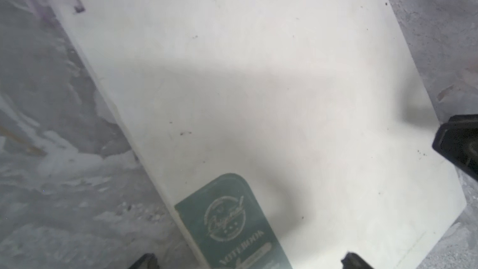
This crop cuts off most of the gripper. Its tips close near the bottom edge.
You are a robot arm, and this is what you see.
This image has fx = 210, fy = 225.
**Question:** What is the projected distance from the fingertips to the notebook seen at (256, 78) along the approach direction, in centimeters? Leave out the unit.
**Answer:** 5.4

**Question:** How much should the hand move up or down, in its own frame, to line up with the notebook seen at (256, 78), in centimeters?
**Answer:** 6.7 up

